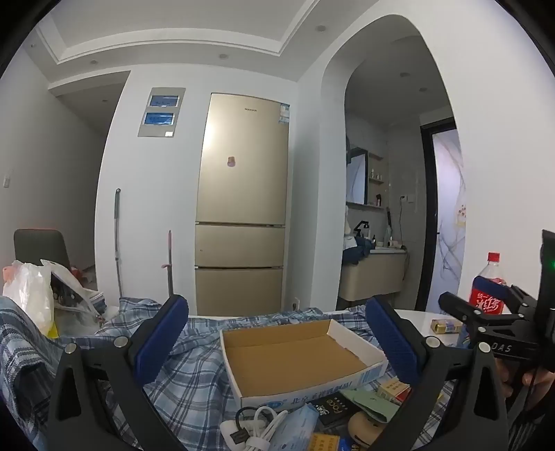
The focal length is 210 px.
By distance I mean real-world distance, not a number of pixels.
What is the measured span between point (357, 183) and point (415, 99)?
118.1cm

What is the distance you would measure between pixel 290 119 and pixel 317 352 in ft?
6.491

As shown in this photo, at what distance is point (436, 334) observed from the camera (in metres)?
0.376

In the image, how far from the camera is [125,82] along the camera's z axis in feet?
4.427

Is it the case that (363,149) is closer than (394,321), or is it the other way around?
(394,321)

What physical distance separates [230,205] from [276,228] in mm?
307

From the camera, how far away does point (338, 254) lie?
1520 mm

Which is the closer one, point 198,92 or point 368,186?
point 198,92

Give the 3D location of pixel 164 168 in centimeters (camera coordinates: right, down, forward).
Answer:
(-89.5, -51.8, 146.5)

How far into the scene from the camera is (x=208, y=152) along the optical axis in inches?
43.53

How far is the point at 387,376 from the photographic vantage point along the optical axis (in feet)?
0.867

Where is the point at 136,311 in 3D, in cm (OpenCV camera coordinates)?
(-30.2, 16.6, 36.2)

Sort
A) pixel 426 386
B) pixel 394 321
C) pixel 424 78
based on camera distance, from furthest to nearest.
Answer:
1. pixel 424 78
2. pixel 394 321
3. pixel 426 386

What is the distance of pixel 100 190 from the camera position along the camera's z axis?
1277 mm

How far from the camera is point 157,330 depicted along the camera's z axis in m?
0.071

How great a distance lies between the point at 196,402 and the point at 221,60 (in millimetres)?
2266

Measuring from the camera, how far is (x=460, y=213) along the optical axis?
1.403 m

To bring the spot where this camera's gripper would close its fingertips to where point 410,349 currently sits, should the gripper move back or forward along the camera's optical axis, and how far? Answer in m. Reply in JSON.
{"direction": "back", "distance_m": 0.065}

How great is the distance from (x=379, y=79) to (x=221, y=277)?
206.3cm

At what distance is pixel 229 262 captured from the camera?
1187mm

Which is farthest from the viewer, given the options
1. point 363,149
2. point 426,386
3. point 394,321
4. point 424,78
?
point 363,149

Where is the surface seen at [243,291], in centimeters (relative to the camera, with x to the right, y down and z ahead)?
(-20.1, 33.7, 122.2)

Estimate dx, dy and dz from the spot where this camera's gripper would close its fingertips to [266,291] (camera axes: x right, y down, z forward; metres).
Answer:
(-0.068, 0.317, 1.139)

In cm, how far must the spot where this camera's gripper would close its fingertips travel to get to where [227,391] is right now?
22.8

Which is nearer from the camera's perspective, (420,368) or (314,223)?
(420,368)

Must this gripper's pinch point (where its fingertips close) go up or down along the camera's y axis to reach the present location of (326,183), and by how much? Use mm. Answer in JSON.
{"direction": "up", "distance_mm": 398}

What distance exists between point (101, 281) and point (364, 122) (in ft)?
10.254
